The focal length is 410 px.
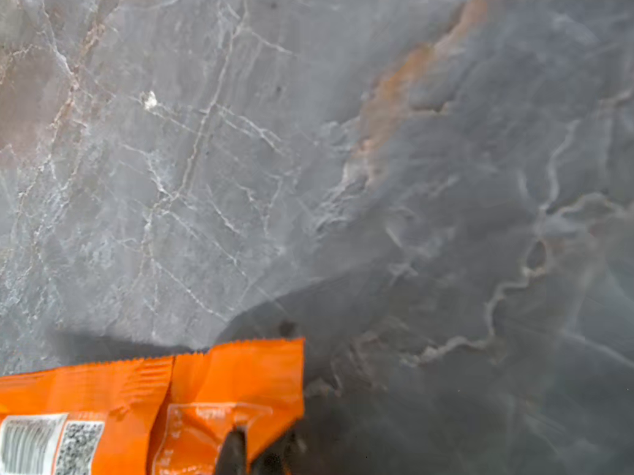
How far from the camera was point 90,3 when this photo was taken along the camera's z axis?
5.05 inches

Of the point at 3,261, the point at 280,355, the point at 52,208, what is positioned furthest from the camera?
the point at 3,261

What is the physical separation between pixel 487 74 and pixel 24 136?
6.79 inches

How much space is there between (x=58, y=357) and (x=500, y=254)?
0.17 m

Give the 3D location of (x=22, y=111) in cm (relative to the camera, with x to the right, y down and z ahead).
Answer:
(-12.5, -5.0, 15.6)

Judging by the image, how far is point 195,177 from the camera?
114 millimetres

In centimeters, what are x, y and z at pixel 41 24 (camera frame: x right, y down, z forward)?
(-10.8, -7.9, 14.4)

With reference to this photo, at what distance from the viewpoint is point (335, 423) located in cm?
10.2

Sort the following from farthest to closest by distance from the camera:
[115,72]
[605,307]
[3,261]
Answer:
[3,261], [115,72], [605,307]

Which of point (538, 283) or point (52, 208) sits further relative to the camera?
point (52, 208)

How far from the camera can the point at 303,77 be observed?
9.6cm

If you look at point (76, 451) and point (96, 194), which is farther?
point (96, 194)

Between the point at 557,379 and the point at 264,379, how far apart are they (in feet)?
0.18

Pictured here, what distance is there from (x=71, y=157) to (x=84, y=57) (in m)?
0.03

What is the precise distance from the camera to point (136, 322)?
133mm

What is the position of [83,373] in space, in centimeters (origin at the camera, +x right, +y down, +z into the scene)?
(-7.4, 4.0, 12.2)

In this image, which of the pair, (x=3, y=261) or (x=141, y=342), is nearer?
(x=141, y=342)

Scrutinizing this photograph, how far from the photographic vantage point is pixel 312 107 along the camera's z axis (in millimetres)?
96

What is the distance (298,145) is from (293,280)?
0.03 metres

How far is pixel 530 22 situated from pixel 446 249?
0.04 metres

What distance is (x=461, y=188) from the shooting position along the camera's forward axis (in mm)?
84

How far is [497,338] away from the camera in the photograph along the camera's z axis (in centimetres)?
8.5

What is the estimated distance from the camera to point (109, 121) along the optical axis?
0.13 meters
